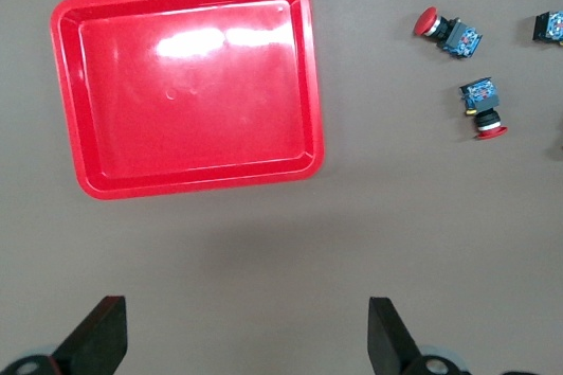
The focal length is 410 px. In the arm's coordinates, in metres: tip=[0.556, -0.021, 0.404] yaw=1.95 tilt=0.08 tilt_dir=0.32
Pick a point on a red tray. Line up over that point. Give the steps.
Red tray: at (186, 94)
Where the gripper would land: (268, 146)
Error right in the image ≈ -0.110 m
Error up in the image ≈ 0.073 m
Image right, in the arm's axes = (cos(yaw), sin(yaw)) = (cos(1.95), sin(1.95)) = (-0.370, 0.929)
Image up, in the arm's axes = (-sin(yaw), cos(yaw)) = (-0.929, -0.370)
Move = error right × image right + error up × image up = -0.110 × (-0.370, 0.929) + 0.073 × (-0.929, -0.370) = (-0.027, -0.129) m
New position = tip + move = (0.556, -0.021) + (-0.027, -0.129) = (0.529, -0.150) m
Length of the move = √((-0.027)² + (-0.129)²) = 0.132 m
Already lined up (within 0.02 m)? 0.132 ≥ 0.02, so no
